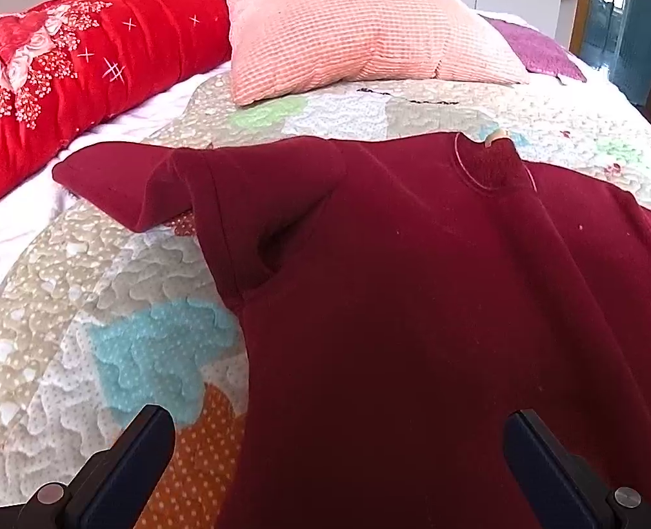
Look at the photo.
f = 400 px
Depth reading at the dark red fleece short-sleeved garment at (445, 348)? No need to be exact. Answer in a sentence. From the viewpoint of this photo, the dark red fleece short-sleeved garment at (445, 348) is 18 cm away.
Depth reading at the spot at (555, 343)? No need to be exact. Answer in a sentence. From the viewpoint of this photo, the spot at (555, 343) is 18 cm away.
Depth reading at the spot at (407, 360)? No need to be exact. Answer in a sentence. From the viewpoint of this photo, the spot at (407, 360) is 18 cm away.
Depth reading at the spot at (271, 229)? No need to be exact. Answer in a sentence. From the viewpoint of this photo, the spot at (271, 229) is 22 cm away.
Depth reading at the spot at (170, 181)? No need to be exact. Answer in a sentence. From the viewpoint of this photo, the spot at (170, 181) is 23 cm away.
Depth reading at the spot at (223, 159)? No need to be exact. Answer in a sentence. From the viewpoint of this photo, the spot at (223, 159) is 20 cm away.
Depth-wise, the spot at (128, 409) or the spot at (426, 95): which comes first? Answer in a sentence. Comparing the spot at (128, 409) and the spot at (426, 95), the smaller distance from the camera belongs to the spot at (128, 409).
